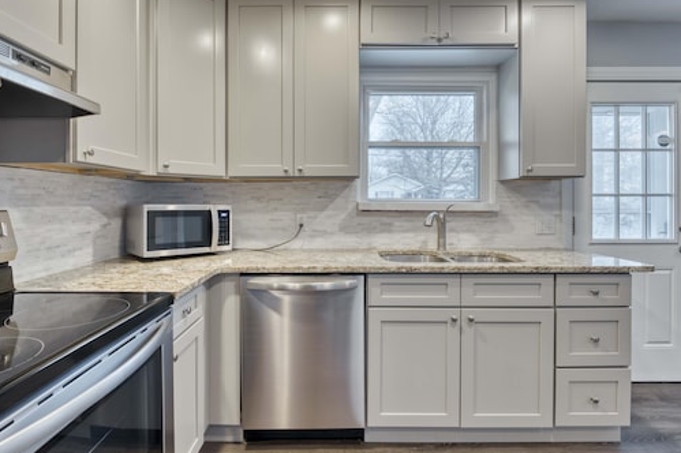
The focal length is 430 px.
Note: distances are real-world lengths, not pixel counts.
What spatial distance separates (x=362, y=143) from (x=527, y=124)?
3.15 feet

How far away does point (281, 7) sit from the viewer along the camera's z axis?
227cm

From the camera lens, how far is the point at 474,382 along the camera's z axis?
2.07 metres

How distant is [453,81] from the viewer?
106 inches

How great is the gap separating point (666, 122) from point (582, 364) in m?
1.76

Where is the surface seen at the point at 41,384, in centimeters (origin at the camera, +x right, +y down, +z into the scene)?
(-57, 30, 82)

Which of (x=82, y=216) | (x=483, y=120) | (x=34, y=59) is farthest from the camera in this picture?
(x=483, y=120)

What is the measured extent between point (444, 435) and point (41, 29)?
7.57 feet

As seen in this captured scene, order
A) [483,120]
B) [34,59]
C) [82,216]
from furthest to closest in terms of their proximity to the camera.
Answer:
[483,120]
[82,216]
[34,59]

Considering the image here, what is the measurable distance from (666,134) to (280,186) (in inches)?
97.6

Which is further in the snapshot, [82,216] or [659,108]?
[659,108]

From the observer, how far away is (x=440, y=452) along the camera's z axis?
6.81 feet

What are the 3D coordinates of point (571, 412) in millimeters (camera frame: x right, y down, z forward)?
(1085, 874, 2078)

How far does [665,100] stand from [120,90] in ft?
10.3

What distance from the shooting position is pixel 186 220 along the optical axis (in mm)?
2220

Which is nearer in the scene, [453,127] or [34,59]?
[34,59]

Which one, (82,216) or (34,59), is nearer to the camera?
(34,59)

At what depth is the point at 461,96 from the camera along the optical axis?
108 inches

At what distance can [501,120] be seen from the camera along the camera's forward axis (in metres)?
2.64

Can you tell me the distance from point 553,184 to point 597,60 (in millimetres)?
845

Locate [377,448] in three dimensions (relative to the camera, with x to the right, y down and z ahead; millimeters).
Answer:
(175, 1055, 2100)

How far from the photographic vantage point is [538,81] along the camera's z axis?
91.0 inches

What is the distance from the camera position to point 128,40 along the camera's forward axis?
179cm
